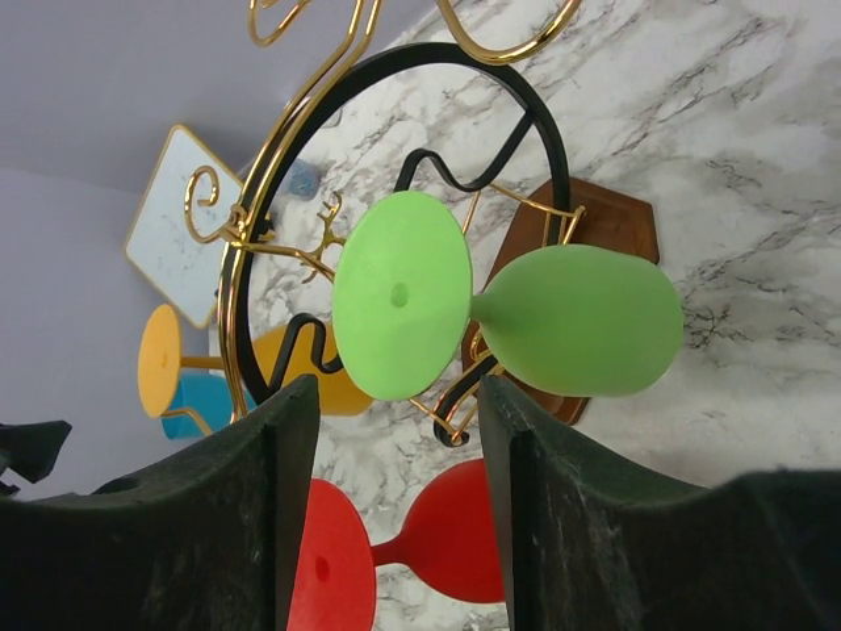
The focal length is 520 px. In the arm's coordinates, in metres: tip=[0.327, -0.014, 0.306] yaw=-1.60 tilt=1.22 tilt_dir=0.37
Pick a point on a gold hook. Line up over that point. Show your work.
Gold hook: pixel (494, 58)
Spot straight below the gripper: (621, 388)
Error right in the image ≈ 0.016 m, ignoring height (the point only appears left of the landing spot because of the viewpoint)
Error up in the image ≈ 0.112 m
Image right, in the arm's axes = (cos(yaw), sin(yaw)) = (cos(-1.60), sin(-1.60)) = (-0.029, -1.000)
Image up, in the arm's axes = (-sin(yaw), cos(yaw)) = (1.000, -0.029)
Move = error right × image right + error up × image up = 0.016 × (-0.029, -1.000) + 0.112 × (1.000, -0.029) = (0.112, -0.019) m
Goal = tip + move = (0.327, -0.014) + (0.112, -0.019) = (0.439, -0.033) m
Length of the move = √(0.112² + (-0.019)²) = 0.114 m
Already lined up (within 0.02 m)? 0.114 ≥ 0.02, so no
